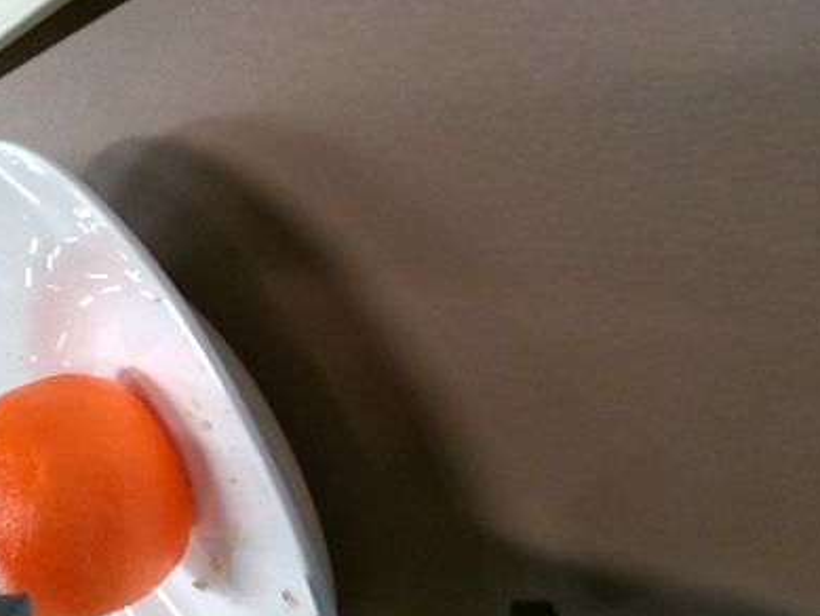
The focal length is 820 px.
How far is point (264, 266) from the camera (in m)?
0.18
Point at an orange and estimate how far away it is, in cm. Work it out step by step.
Location: (70, 490)
Opposite edges: (31, 382), (134, 601)
Size in the image = sqrt((134 - 31)^2 + (601 - 382)^2) = 242 px
Actual size ≈ 6.8 cm
Distance from the camera = focal length * actual size / size in the image = 820 * 6.8 / 242 = 23.0 cm
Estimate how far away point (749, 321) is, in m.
0.10
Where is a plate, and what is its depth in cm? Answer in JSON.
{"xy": [53, 285], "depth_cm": 24.0}
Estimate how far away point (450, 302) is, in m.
0.14
